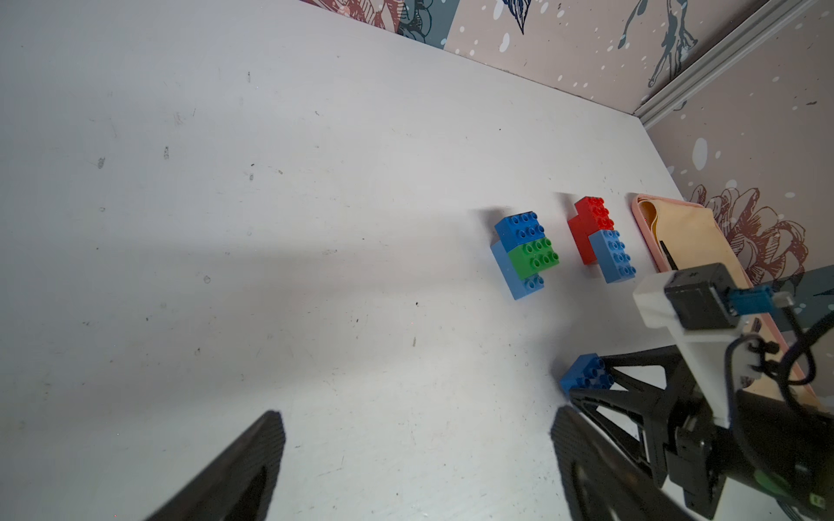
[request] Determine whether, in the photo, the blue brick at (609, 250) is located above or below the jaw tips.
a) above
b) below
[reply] a) above
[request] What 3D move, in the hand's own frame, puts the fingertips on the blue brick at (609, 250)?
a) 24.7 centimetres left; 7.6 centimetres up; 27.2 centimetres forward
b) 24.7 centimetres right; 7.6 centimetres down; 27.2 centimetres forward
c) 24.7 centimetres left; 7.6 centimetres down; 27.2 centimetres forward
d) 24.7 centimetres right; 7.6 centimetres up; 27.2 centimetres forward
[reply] b) 24.7 centimetres right; 7.6 centimetres down; 27.2 centimetres forward
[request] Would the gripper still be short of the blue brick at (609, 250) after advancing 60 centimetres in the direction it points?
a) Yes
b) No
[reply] b) No
